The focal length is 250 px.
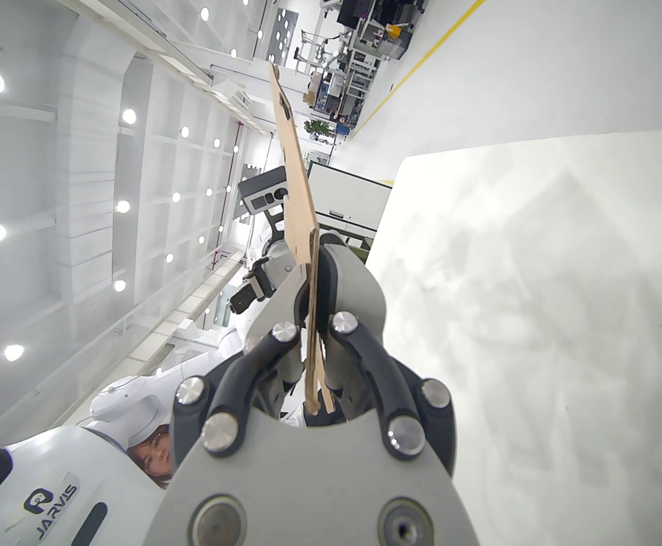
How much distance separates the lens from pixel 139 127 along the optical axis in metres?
4.159

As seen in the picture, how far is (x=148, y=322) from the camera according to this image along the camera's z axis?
5104mm

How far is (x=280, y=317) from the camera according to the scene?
9.1 centimetres

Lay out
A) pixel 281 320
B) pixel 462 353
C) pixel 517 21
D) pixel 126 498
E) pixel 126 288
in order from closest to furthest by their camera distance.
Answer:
pixel 281 320 → pixel 462 353 → pixel 126 498 → pixel 517 21 → pixel 126 288

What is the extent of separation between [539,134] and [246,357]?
1387 millimetres

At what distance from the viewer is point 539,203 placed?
0.729 feet

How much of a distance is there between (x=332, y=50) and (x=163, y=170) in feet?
13.276

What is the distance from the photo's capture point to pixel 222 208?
6797mm

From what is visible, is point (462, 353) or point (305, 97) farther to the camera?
point (305, 97)

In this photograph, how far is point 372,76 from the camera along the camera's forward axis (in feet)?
15.259

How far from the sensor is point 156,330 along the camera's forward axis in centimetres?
521.0

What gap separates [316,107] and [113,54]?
3.465 metres

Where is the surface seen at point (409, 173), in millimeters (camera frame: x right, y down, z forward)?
(173, -183, 544)

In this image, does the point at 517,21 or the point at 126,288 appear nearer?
the point at 517,21

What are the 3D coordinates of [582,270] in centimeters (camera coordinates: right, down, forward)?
(18.6, 1.1, 17.1)

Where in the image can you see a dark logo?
(32, 501)

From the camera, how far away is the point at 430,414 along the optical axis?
0.065 meters

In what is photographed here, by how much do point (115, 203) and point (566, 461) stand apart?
5.888 m
